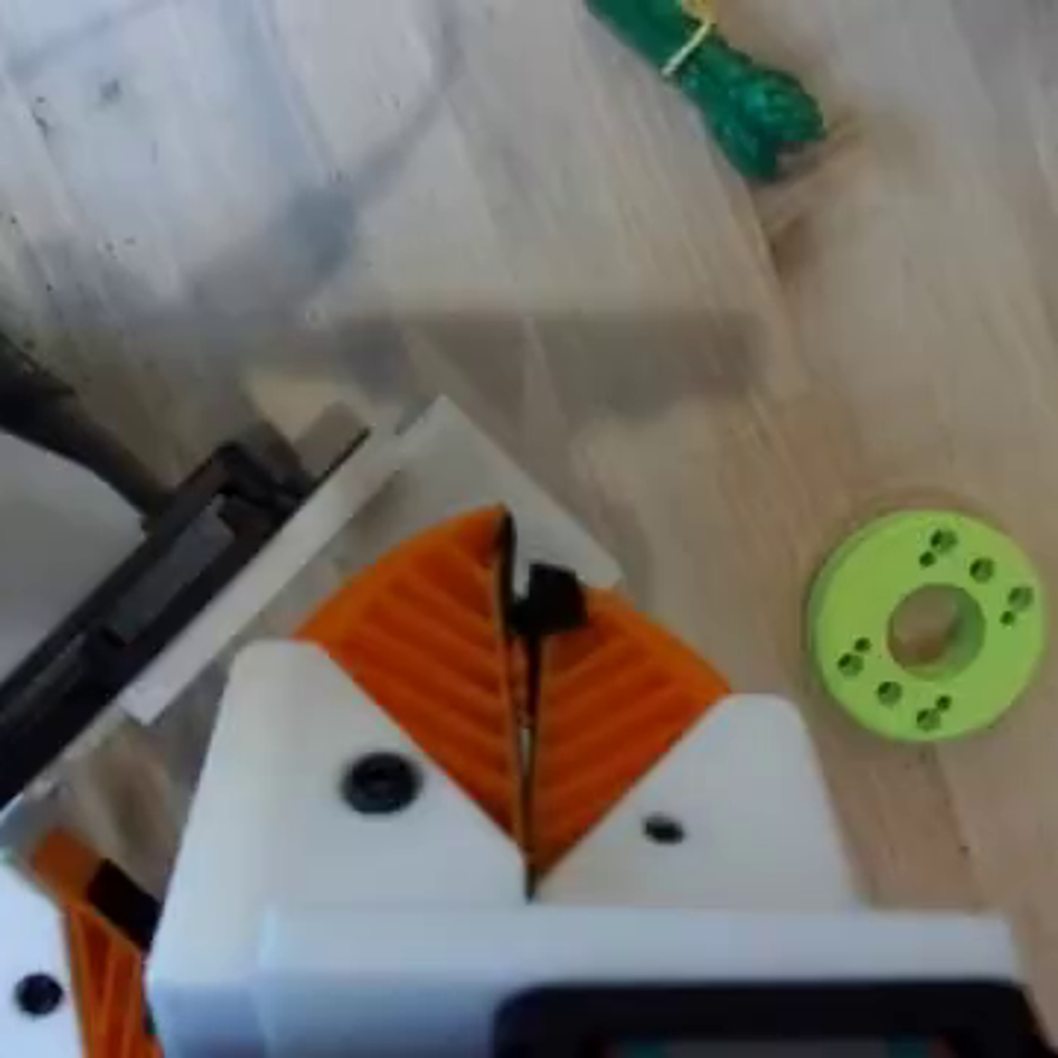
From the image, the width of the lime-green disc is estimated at 0.091 m.
